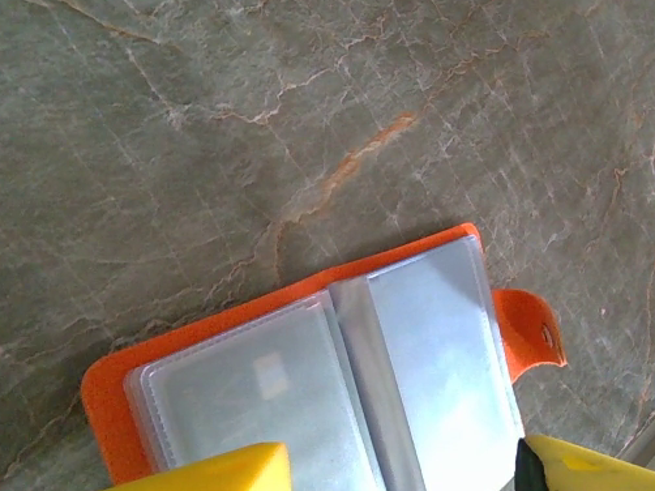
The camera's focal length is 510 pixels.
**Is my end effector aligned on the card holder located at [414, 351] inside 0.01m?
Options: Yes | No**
No

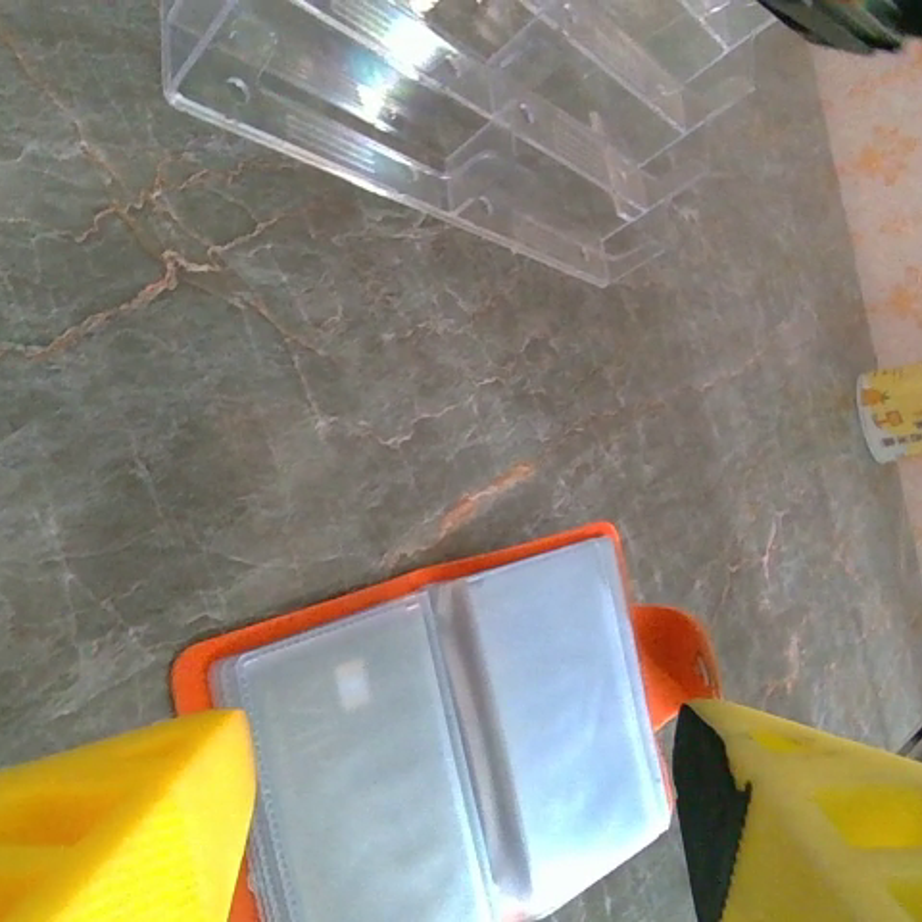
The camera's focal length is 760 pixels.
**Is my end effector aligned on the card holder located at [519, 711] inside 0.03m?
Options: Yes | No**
No

